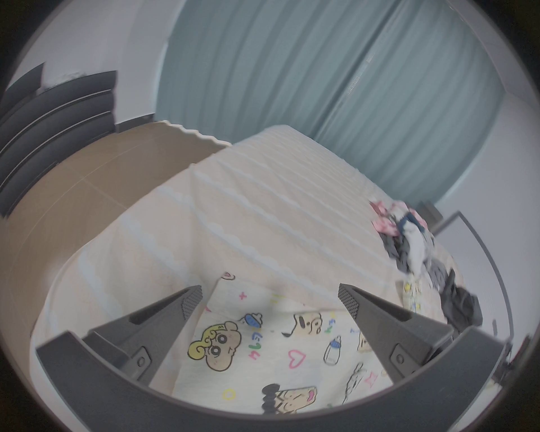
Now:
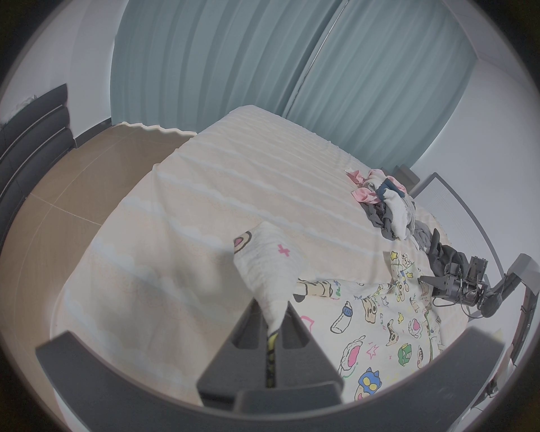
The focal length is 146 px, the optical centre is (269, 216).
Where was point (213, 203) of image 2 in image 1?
[239, 207]
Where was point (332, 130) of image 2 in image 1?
[361, 158]
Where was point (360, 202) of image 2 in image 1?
[379, 232]
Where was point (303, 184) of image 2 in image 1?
[325, 205]
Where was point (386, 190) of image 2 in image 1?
[407, 222]
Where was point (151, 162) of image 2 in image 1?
[187, 161]
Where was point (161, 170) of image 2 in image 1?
[197, 170]
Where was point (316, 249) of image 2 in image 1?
[328, 268]
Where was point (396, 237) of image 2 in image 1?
[411, 271]
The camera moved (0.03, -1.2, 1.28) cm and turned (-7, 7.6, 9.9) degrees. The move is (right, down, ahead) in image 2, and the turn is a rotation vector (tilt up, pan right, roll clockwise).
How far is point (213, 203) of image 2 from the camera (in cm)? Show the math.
Match in image 1: (239, 207)
Lens distortion: small
Without the rotation = (239, 207) rotated by (7, -7.6, -9.9) degrees = (215, 196)
Disparity in y = 196 - 203 = -7 px, too small to triangulate
Depth ~ 21.3 cm
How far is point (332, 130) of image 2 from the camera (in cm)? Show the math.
Match in image 1: (361, 158)
Lens distortion: too large to triangulate
Depth ~ 113.2 cm
